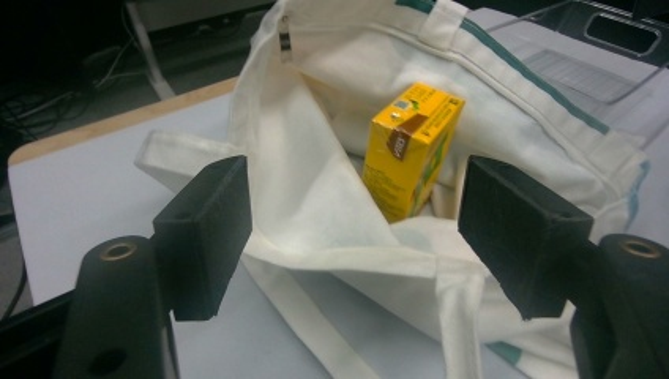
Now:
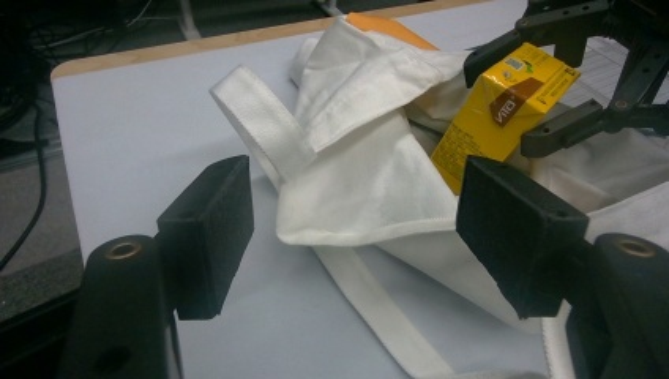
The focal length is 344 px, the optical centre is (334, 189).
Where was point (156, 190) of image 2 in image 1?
hidden
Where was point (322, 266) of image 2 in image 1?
[273, 311]
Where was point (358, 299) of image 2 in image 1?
[308, 339]
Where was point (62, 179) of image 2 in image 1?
hidden
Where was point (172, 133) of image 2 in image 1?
[127, 203]
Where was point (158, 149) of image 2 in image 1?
[113, 220]
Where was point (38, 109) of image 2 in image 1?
hidden
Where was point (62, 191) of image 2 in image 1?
hidden
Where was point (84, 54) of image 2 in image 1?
[56, 120]
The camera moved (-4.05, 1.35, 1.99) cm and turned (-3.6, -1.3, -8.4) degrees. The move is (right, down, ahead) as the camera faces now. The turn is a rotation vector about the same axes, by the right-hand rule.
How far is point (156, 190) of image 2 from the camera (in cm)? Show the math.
Match in image 1: hidden, so can't triangulate
Estimated depth ≈ 24.9 cm
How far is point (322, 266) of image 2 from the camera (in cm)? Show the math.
Match in image 1: (273, 311)
Lens distortion: small
With the camera's turn undone = (273, 311) rotated by (3.6, 1.3, 8.4) degrees = (267, 277)
Parallax in x = 267 - 322 = -55 px
Pixels from centre = 267 - 334 = -67 px
Depth = (focal length × move right - pixels from centre × move ahead) / parallax = (344 × (-4.05) - (-67) × 1.99) / (-55) = (-1393.2 - (-133.33)) / (-55) = -1259.87 / (-55) = 22.9 cm
